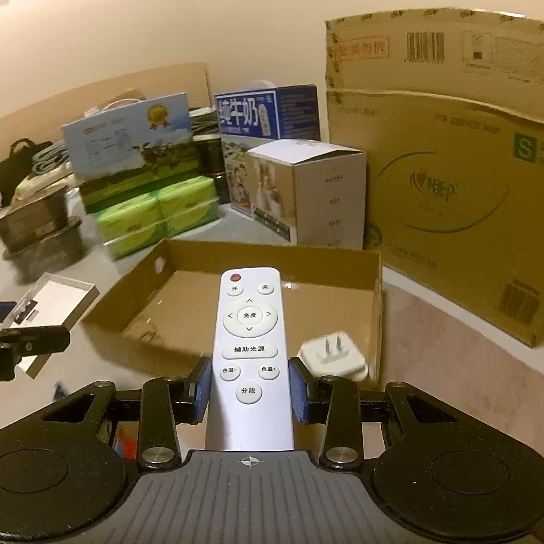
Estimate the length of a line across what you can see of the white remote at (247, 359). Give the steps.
Physical size ≈ 3.3 cm
Endpoints: (212, 359), (286, 359)
Size in pixels = 286 − 212 = 74 px
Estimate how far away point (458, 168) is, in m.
0.29
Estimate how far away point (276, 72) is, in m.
1.21
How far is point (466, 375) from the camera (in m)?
0.28
